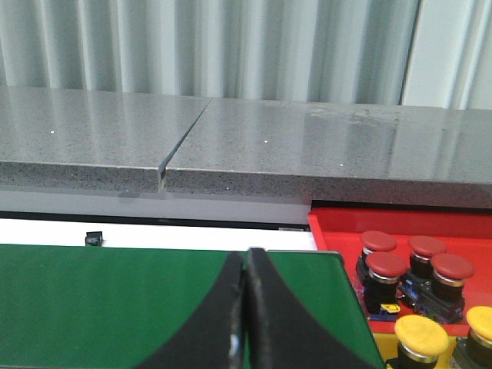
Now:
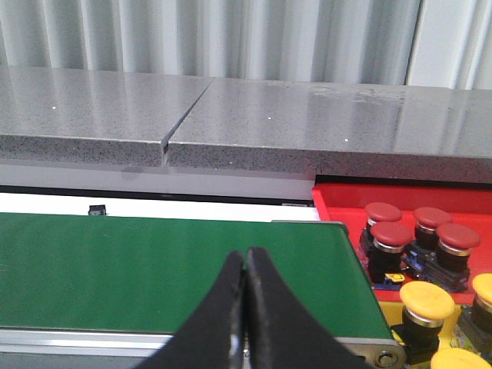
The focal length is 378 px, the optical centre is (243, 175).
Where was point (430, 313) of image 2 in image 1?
[425, 349]
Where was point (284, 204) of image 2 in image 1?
[280, 229]
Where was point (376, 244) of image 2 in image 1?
[371, 274]
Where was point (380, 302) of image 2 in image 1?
[375, 334]
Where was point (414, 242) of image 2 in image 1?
[409, 271]
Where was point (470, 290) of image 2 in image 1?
[465, 322]
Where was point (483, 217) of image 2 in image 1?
[478, 241]
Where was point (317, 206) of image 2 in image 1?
[313, 231]
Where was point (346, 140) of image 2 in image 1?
[341, 165]
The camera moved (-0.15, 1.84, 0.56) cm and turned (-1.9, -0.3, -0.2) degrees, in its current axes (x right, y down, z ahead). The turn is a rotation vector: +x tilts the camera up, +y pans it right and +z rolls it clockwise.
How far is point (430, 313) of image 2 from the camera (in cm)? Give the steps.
Match in image 1: (425, 349)
Lens distortion: small
Corrected for the turn = (425, 349) rotated by (1.9, 0.3, 0.2) degrees = (424, 335)
Parallax in y = 335 - 313 = 22 px
Pixels from centre = 335 - 175 = 160 px
Depth = (focal length * move down - pixels from centre * move ahead) / parallax = (378 * 1.84 - 160 * 0.56) / 22 = (695.52 - 89.6) / 22 = 605.92 / 22 = 27.5 cm
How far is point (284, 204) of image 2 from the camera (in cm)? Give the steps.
Match in image 1: (280, 229)
Lens distortion: small
Corrected for the turn = (280, 229) rotated by (1.9, 0.3, 0.2) degrees = (282, 216)
Parallax in y = 216 - 204 = 12 px
Pixels from centre = 216 - 175 = 41 px
Depth = (focal length * move down - pixels from centre * move ahead) / parallax = (378 * 1.84 - 41 * 0.56) / 12 = (695.52 - 22.96) / 12 = 672.56 / 12 = 56.0 cm
